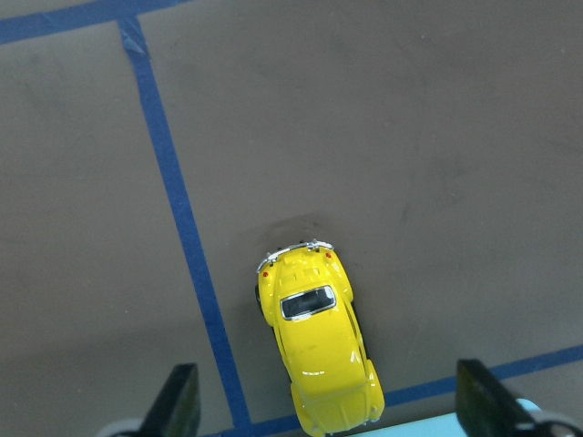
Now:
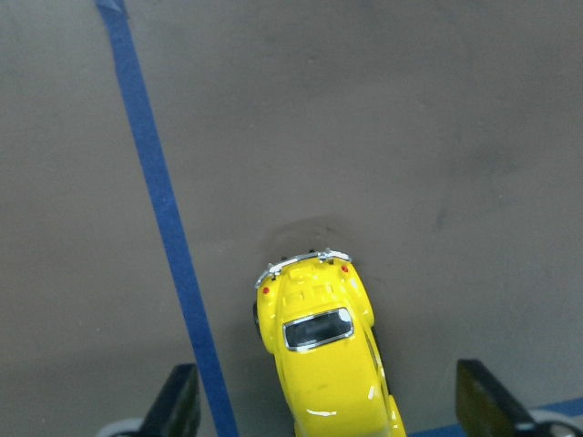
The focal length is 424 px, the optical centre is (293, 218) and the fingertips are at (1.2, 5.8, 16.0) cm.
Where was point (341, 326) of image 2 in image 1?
[326, 300]
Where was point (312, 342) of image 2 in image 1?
[303, 313]
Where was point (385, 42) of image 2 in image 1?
[356, 74]
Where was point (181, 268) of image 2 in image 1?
[195, 258]
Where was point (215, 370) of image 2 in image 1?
[224, 343]
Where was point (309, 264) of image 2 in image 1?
[299, 252]
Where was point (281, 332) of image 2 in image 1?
[279, 306]
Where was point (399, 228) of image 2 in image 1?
[372, 221]
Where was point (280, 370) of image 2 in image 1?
[279, 337]
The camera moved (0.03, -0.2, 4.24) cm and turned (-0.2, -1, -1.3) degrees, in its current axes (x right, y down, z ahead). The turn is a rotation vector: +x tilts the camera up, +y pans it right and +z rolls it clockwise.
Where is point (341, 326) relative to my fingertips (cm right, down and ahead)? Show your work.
In image 1: (326, 300)
Lens distortion: small
Corrected for the turn = (326, 300) rotated by (0.2, 1, 1.3) degrees = (332, 299)
Disparity in y = 299 - 326 = -27 px
Pixels from centre = 299 - 218 = 81 px
Depth = (focal length × move down - pixels from centre × move ahead) / disparity = (424 × (-0.2) - 81 × 4.24) / (-27) = (-84.8 - 343.44) / (-27) = -428.24 / (-27) = 15.9 cm
Right of the camera = (x - centre x) × depth / focal length = (341 - 293) × 15.9 / 424 = 1.8 cm
Down from the camera = (y - centre y) × depth / focal length = (326 - 218) × 15.9 / 424 = 4.0 cm
Offset = (right, down, depth) - fingertips = (1.8, 4.0, 15.9) - (1.2, 5.8, 16.0) = (0.6, -1.8, -0.1) cm
Between the fingers? maybe
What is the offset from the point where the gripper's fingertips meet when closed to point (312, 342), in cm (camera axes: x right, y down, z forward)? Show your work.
In image 1: (303, 313)
Lens distortion: small
Corrected for the turn = (303, 313) rotated by (0.2, 1, 1.3) degrees = (308, 312)
Disparity in y = 312 - 342 = -30 px
Pixels from centre = 312 - 218 = 94 px
Depth = (focal length × move down - pixels from centre × move ahead) / disparity = (424 × (-0.2) - 94 × 4.24) / (-30) = (-84.8 - 398.56) / (-30) = -483.36 / (-30) = 16.1 cm
Right of the camera = (x - centre x) × depth / focal length = (312 - 293) × 16.1 / 424 = 0.7 cm
Down from the camera = (y - centre y) × depth / focal length = (342 - 218) × 16.1 / 424 = 4.7 cm
Offset = (right, down, depth) - fingertips = (0.7, 4.7, 16.1) - (1.2, 5.8, 16.0) = (-0.5, -1.1, 0.1) cm
Between the fingers? maybe
